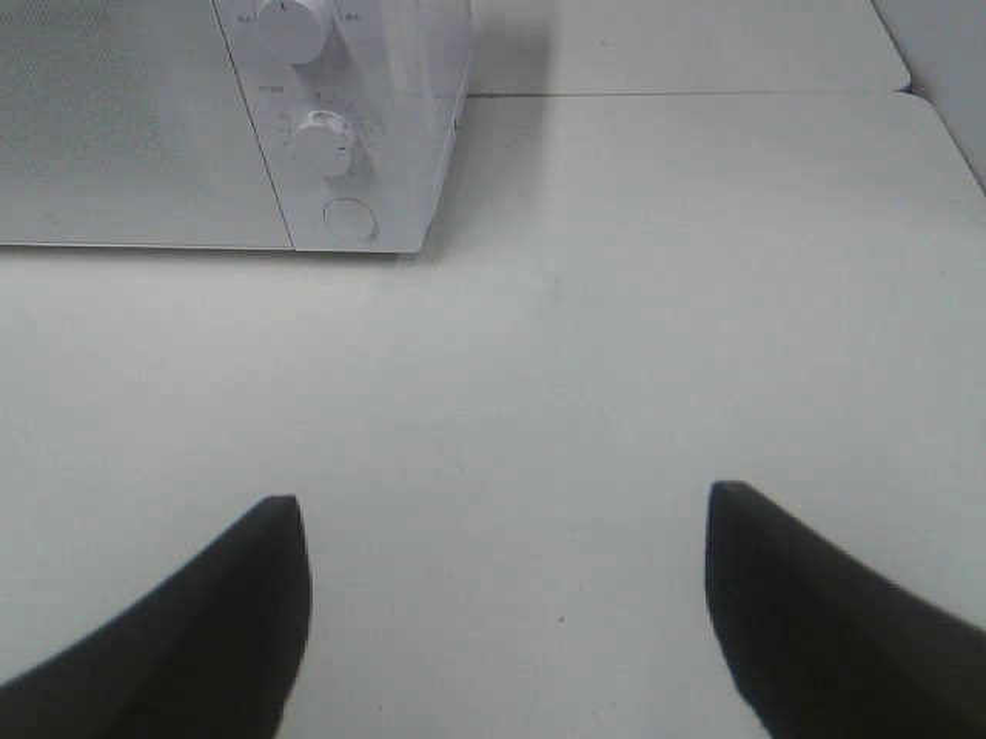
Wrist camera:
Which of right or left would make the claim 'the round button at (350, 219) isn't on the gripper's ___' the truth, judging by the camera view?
Right.
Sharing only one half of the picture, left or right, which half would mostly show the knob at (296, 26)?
Left.
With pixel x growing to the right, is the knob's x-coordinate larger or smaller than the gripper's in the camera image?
Smaller.
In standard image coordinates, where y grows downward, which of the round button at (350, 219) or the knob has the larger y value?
The round button.
